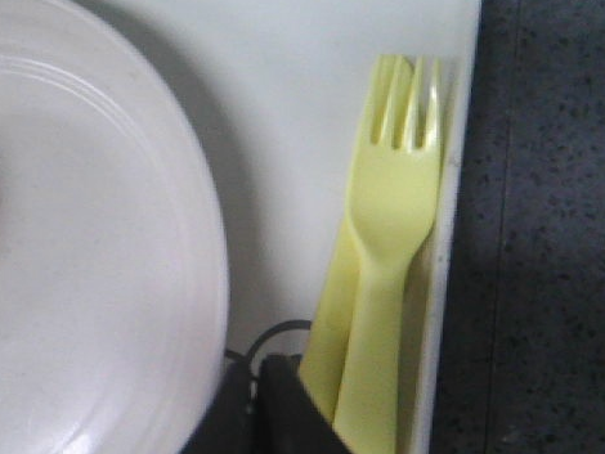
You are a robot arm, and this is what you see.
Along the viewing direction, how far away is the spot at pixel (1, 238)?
Depth: 202 millimeters.
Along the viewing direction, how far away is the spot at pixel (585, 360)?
Depth: 173 millimeters.
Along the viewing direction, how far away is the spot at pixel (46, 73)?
Depth: 209 millimeters.
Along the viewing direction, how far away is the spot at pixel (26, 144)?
Depth: 206 millimeters.
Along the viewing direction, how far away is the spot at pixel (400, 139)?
Depth: 178 millimeters.
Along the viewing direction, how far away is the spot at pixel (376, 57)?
Depth: 189 millimeters.
